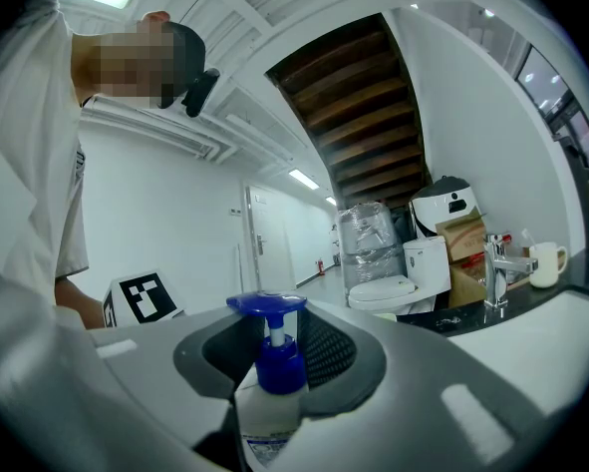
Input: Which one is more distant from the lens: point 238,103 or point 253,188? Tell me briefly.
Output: That would be point 253,188.
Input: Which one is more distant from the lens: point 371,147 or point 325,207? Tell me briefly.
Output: That would be point 325,207.
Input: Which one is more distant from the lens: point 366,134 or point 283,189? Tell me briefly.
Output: That would be point 283,189.
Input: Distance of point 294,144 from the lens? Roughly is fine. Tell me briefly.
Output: That's 7 feet.
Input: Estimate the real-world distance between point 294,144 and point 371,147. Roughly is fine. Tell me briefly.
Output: My estimate is 4 feet.
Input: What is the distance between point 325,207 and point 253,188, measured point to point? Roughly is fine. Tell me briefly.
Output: My estimate is 10 feet.
